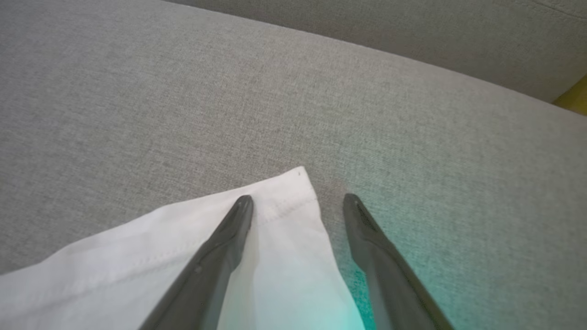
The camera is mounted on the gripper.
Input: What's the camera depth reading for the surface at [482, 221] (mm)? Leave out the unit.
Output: 100
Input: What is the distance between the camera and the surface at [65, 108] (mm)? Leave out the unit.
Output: 114
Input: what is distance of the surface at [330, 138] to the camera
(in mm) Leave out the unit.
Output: 111
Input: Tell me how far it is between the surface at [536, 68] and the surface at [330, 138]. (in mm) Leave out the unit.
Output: 303
